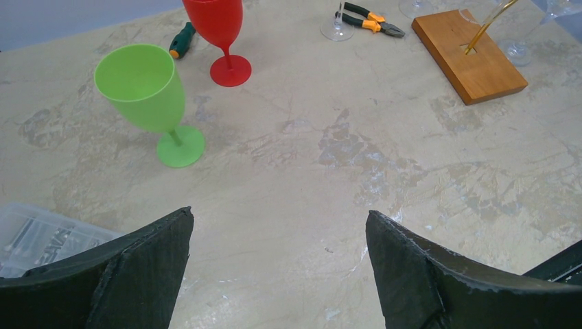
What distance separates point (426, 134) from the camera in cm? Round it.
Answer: 49 cm
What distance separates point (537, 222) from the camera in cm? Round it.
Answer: 43 cm
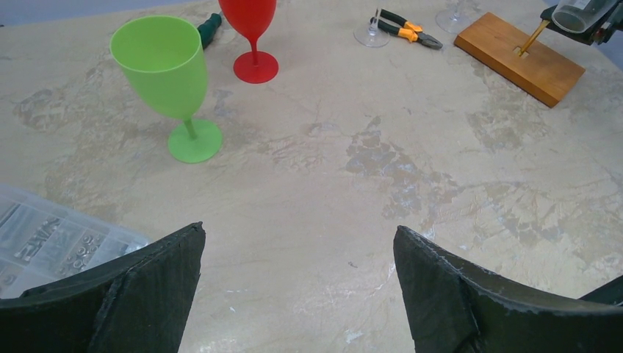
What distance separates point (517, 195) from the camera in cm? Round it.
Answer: 45 cm
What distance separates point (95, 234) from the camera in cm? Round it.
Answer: 34 cm
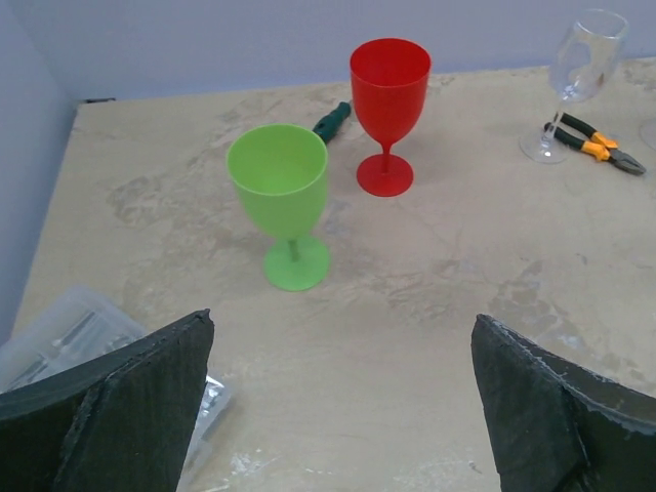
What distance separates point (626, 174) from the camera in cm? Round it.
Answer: 56 cm
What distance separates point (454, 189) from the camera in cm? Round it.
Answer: 56 cm
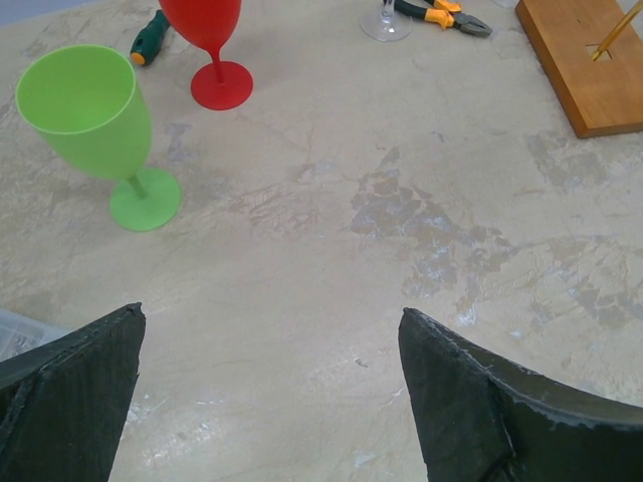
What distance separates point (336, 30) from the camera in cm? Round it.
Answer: 56 cm
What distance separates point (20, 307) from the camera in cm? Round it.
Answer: 39 cm
